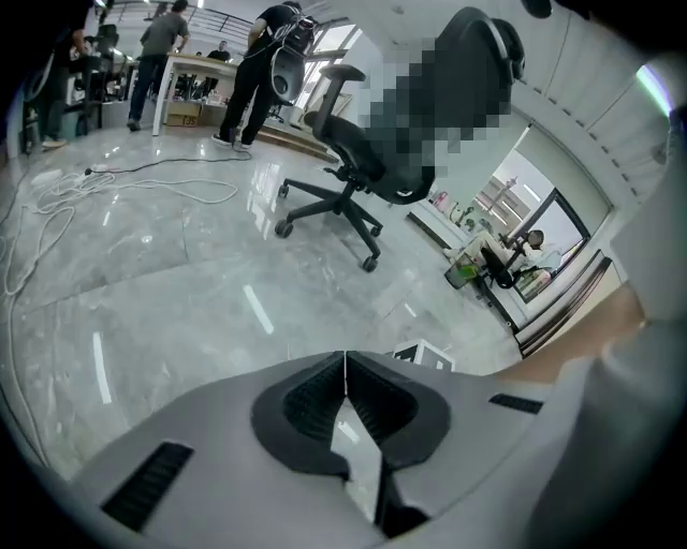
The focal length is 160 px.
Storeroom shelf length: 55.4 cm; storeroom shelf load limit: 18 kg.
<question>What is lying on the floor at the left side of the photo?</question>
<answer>A tangle of white cable is lying on the shiny floor.</answer>
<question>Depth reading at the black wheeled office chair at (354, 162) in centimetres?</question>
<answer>49.8 cm</answer>
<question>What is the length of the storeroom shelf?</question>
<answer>The storeroom shelf is 55.4 cm long.</answer>
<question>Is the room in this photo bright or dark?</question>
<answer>Bright</answer>
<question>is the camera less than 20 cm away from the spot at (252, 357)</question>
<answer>no</answer>
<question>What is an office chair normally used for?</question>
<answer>It is used for sitting on, usually while working at a desk.</answer>
